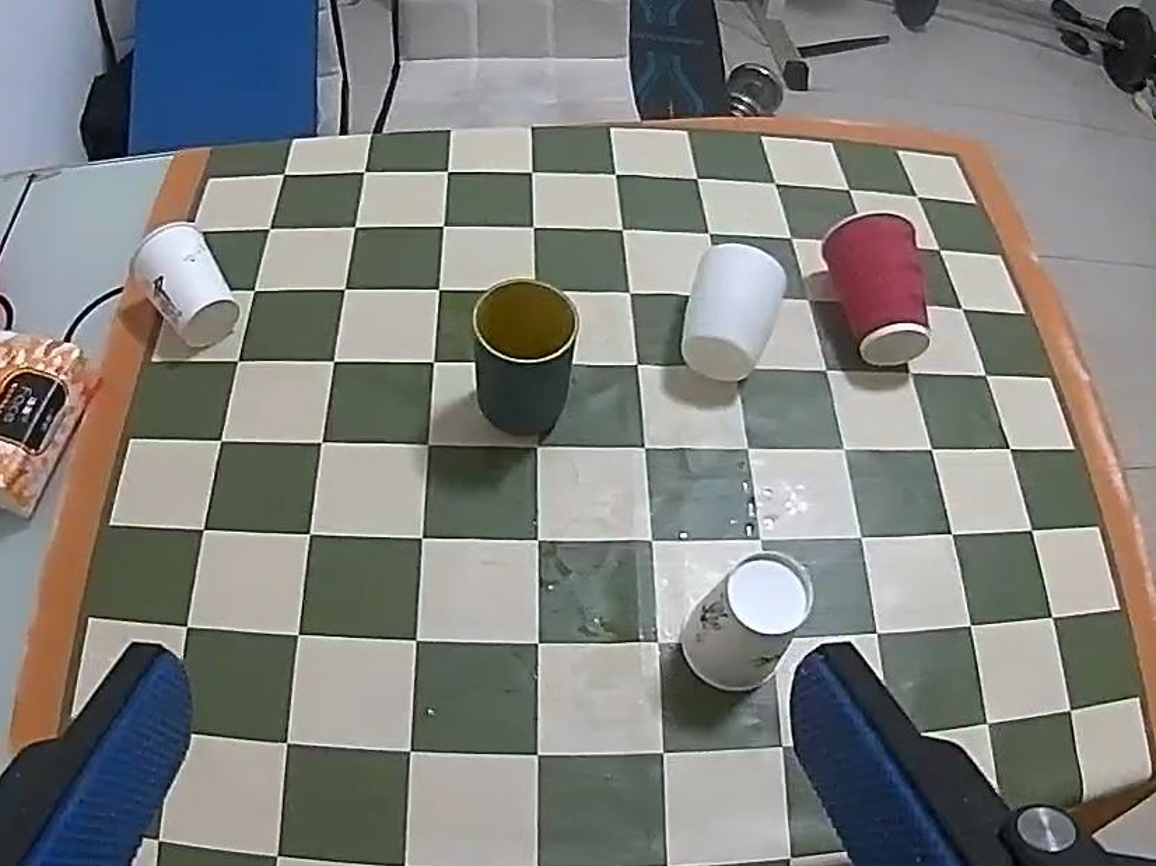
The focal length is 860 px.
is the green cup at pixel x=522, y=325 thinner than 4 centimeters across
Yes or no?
no
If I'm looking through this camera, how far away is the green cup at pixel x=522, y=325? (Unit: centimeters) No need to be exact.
roughly 60 centimeters
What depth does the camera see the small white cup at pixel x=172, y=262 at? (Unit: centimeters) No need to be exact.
roughly 66 centimeters
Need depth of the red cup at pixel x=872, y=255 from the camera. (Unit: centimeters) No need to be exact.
roughly 65 centimeters
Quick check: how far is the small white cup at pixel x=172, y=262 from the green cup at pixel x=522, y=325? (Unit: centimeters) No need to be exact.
roughly 29 centimeters
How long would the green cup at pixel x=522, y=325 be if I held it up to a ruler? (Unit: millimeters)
roughly 112 millimeters
